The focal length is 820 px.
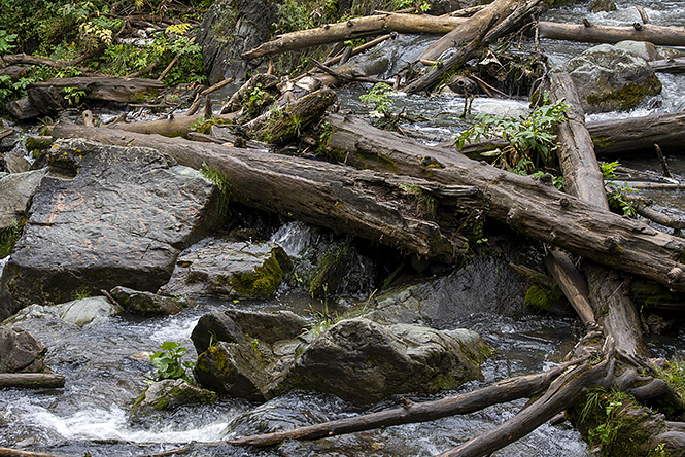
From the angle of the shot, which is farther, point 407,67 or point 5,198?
point 407,67

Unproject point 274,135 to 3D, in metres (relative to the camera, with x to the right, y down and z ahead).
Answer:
(-0.69, -0.93, 8.13)

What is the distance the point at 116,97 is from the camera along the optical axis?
13.1 m

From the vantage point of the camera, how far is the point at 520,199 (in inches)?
249

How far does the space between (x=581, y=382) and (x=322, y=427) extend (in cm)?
151

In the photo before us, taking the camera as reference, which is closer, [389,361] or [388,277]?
[389,361]

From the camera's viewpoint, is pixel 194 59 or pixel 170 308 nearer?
pixel 170 308

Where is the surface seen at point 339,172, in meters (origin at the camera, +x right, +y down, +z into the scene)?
(-0.04, -0.48, 6.99)

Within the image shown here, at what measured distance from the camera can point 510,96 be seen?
10.5 m

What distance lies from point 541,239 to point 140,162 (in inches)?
157

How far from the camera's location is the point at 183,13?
16.1 meters

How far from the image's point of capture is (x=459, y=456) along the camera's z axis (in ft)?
14.6

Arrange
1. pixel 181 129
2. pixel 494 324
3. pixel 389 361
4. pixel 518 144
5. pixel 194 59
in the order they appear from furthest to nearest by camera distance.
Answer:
pixel 194 59 > pixel 181 129 > pixel 518 144 > pixel 494 324 > pixel 389 361

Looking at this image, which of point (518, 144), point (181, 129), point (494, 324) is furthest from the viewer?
point (181, 129)

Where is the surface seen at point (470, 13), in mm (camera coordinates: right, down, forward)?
(1833, -3123, 12063)

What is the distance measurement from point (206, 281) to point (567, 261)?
2.97 metres

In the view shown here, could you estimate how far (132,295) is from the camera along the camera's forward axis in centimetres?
672

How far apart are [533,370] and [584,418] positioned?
2.65 ft

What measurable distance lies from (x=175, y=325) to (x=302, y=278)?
1.23 meters

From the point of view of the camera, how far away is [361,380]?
5.18 m

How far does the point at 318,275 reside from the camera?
702 centimetres

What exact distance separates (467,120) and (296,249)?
2.79 meters

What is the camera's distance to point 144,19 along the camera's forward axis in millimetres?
15853
